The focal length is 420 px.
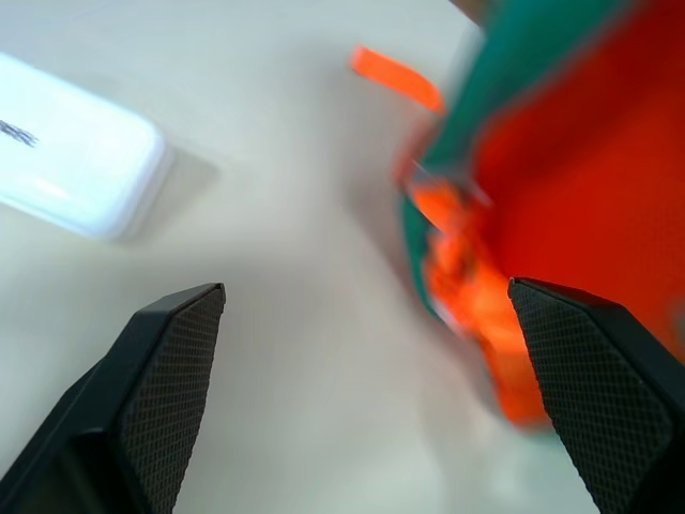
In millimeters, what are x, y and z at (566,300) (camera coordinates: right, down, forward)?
(44, 8, 80)

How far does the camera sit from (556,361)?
84mm

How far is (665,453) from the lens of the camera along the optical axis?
5.9 cm

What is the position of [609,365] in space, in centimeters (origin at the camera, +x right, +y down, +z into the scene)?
(4.4, 1.8, 6.7)

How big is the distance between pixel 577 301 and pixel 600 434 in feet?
0.07

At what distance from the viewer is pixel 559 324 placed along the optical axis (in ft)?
0.27

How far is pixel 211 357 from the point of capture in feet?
0.31

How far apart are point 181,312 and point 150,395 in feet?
0.06

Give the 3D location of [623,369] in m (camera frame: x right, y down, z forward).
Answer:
(0.044, 0.017, 0.064)

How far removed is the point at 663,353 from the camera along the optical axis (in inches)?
2.55

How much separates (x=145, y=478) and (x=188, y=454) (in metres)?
0.02

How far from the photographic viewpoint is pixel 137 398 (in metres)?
0.06

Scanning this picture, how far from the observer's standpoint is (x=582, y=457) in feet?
0.24

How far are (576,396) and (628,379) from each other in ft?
0.05

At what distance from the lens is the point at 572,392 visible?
78 millimetres

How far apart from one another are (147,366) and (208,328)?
0.090 feet

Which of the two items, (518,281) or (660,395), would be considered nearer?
(660,395)

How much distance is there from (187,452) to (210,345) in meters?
0.02

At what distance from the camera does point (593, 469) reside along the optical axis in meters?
0.07
